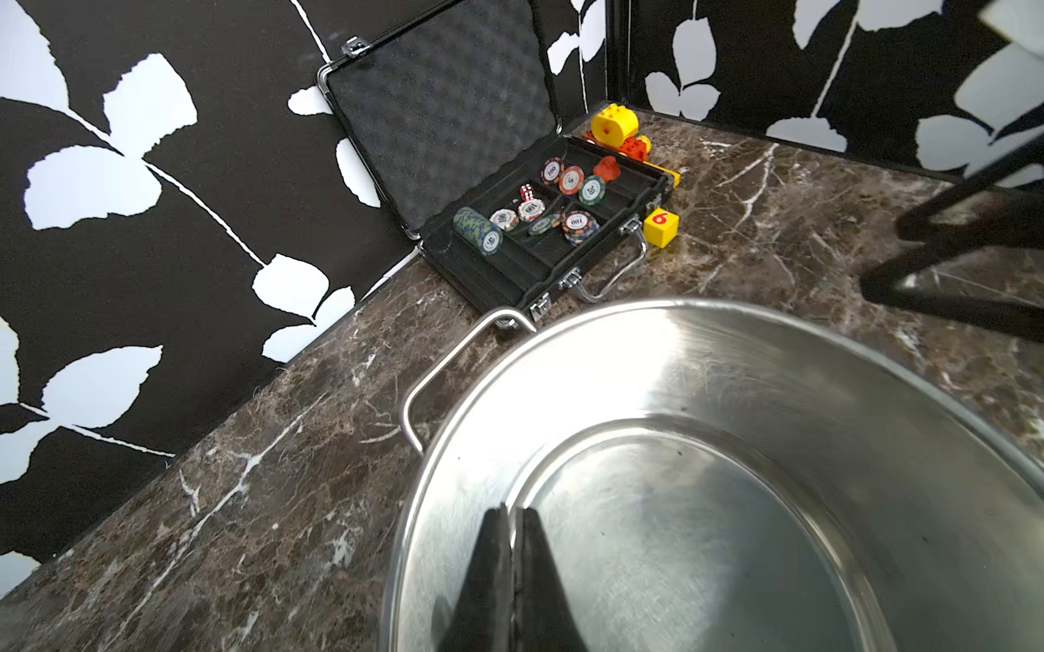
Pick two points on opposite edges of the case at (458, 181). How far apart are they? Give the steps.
Physical size ≈ 29.0 cm
Edge pixels: (402, 227), (555, 105)
Size in the image = √((555 − 402)² + (227 − 105)²) = 196 px
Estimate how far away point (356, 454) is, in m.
0.382
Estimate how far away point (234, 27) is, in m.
0.335
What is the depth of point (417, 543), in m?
0.170
